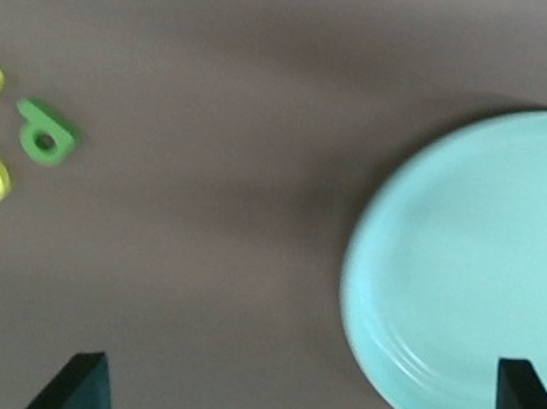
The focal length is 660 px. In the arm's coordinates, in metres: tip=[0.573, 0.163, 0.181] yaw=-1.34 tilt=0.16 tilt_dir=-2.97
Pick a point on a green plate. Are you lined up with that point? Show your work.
Green plate: at (539, 279)
Going straight down, the gripper lands at: (331, 154)
Error right in the image ≈ 0.113 m
Error up in the image ≈ -0.072 m
Image right, in the arm's axes = (cos(yaw), sin(yaw)) = (cos(-1.34), sin(-1.34)) = (0.229, -0.973)
Image up, in the arm's axes = (-sin(yaw), cos(yaw)) = (0.973, 0.229)
Move = error right · image right + error up · image up = 0.113 · (0.229, -0.973) + (-0.072) · (0.973, 0.229) = (-0.044, -0.126) m
Target = tip + move = (0.573, 0.163) + (-0.044, -0.126) = (0.529, 0.037) m
Length of the move = √((-0.044)² + (-0.126)²) = 0.133 m
Lined up (within 0.02 m)? 0.133 ≥ 0.02, so no
